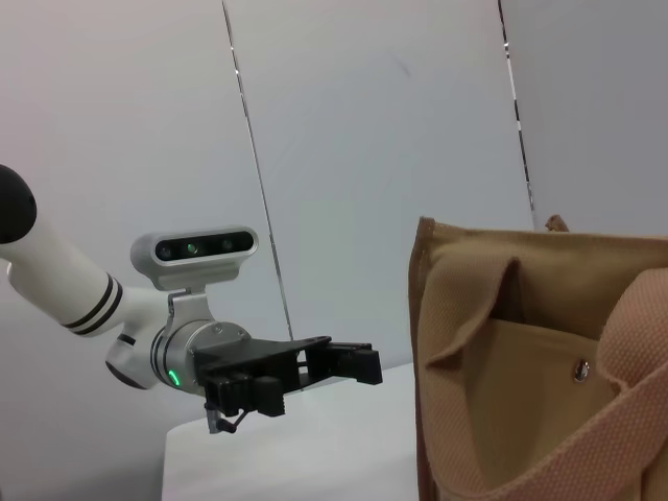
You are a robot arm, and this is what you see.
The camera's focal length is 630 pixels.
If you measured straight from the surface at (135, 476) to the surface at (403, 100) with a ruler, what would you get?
63.6 centimetres
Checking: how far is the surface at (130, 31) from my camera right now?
81.9 centimetres
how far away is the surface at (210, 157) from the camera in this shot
85.6 centimetres
